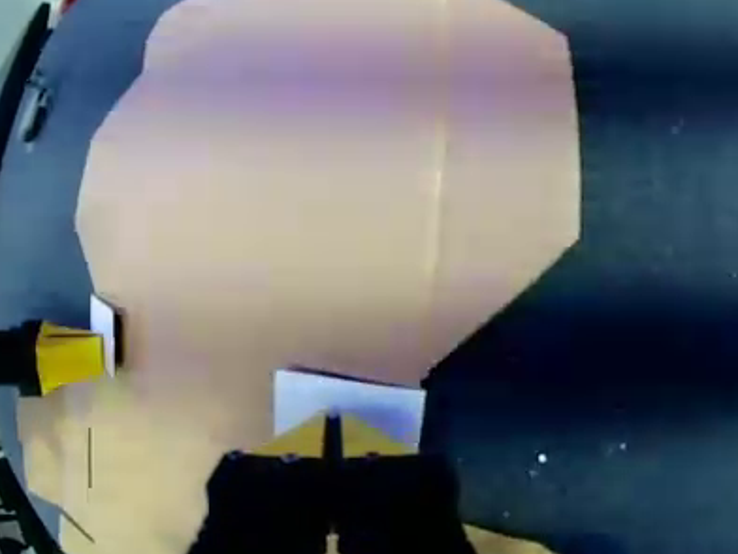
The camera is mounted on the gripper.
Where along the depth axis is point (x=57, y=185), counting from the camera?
245 millimetres
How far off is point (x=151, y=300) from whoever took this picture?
158 millimetres
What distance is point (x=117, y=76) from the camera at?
215 millimetres
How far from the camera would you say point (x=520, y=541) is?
85 millimetres
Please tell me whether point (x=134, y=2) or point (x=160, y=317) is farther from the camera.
Point (x=134, y=2)
